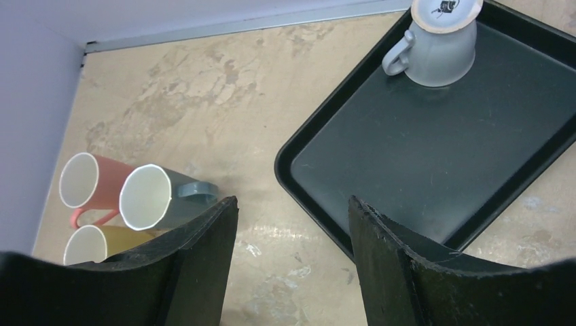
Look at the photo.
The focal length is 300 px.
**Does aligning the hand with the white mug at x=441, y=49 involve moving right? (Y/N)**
Y

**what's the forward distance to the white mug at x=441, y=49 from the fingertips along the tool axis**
8.9 in

